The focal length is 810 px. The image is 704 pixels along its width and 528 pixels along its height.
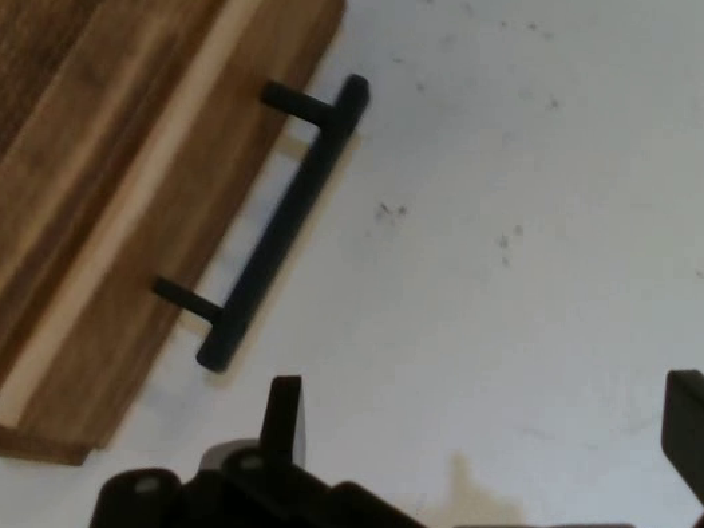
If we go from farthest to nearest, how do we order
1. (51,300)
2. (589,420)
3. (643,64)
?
(643,64)
(589,420)
(51,300)

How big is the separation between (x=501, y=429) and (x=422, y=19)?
269 millimetres

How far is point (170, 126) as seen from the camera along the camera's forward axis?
39.7 centimetres

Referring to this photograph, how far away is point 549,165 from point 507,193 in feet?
0.098

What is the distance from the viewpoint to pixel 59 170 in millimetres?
380

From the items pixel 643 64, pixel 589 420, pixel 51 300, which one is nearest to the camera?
pixel 51 300

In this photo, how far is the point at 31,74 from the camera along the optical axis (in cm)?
39.5

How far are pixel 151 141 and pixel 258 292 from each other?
0.094 meters

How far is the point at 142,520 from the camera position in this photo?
0.370ft

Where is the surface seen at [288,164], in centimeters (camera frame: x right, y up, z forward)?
(-4.1, 6.4, 51.7)

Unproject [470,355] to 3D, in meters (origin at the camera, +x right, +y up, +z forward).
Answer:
(0.067, -0.052, 0.460)

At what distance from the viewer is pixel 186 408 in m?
0.473

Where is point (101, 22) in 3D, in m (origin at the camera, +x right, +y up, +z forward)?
(-0.124, 0.120, 0.399)

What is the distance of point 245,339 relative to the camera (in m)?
0.482

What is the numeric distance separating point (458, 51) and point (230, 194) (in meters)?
0.176

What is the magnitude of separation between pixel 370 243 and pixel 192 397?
140 millimetres

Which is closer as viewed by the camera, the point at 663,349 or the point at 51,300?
the point at 51,300

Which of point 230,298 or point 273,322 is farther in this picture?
point 273,322

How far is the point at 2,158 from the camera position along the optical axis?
38.3 centimetres

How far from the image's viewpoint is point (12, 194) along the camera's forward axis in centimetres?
37.8

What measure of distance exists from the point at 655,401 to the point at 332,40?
0.971ft

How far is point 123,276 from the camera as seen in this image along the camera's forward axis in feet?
1.315
